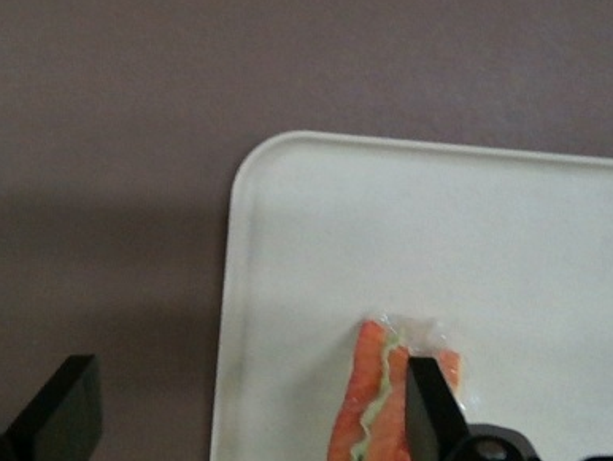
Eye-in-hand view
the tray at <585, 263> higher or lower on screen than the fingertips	higher
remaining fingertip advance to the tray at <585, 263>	0.141 metres
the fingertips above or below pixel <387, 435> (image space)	above
